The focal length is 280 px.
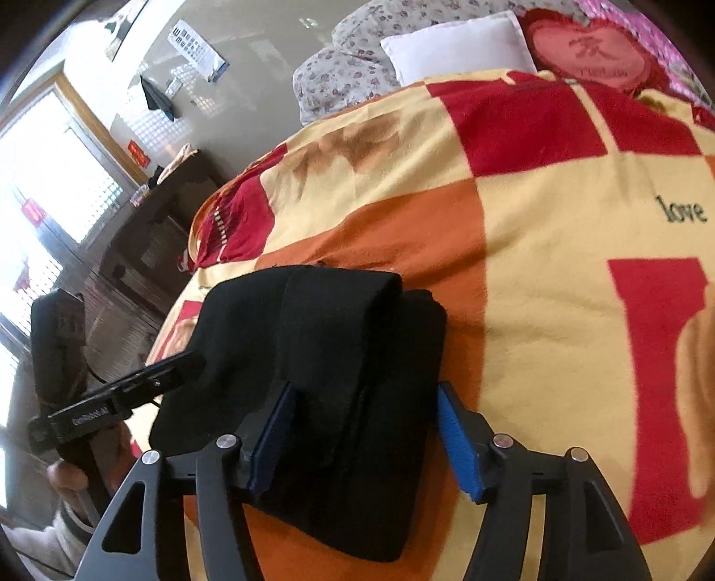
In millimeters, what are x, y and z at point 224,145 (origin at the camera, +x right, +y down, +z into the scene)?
(-837, -1065, 1314)

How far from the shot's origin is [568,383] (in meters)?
0.095

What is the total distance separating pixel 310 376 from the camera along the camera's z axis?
0.381 ft

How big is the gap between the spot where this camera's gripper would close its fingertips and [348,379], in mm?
26

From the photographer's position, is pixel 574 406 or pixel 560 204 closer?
pixel 574 406

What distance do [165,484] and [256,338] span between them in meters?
0.101

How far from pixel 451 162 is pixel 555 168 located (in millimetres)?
88

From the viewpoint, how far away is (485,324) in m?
0.133

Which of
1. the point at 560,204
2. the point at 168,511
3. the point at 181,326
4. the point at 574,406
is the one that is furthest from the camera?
the point at 181,326

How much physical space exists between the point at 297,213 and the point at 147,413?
1.074 ft

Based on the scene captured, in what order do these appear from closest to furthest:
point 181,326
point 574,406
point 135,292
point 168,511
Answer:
point 168,511
point 574,406
point 181,326
point 135,292

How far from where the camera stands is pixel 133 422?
0.283 m

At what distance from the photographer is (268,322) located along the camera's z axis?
14.6cm

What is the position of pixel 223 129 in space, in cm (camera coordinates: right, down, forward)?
(-80.8, -111.8, 120.9)

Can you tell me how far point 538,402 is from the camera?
0.099 m

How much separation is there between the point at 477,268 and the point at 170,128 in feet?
7.093

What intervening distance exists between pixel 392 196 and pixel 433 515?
9.00 inches

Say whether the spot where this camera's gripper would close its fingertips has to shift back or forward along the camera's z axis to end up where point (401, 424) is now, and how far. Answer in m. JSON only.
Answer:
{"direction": "back", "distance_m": 0.028}

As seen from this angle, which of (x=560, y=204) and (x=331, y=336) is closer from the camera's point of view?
(x=331, y=336)

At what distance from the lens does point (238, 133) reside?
1226mm

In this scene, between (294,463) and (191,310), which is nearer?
(294,463)

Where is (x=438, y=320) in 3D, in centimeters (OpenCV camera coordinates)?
(3.7, 0.2, 12.5)

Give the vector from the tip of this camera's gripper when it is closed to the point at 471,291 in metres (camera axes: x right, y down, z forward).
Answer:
(0.063, -0.051, 0.019)

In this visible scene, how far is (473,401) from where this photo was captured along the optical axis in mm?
115

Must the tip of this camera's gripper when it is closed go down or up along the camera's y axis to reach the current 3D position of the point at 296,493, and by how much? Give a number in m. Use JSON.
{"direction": "down", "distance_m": 0.039}

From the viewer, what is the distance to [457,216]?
0.605ft

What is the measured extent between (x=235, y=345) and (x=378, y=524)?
0.414 ft
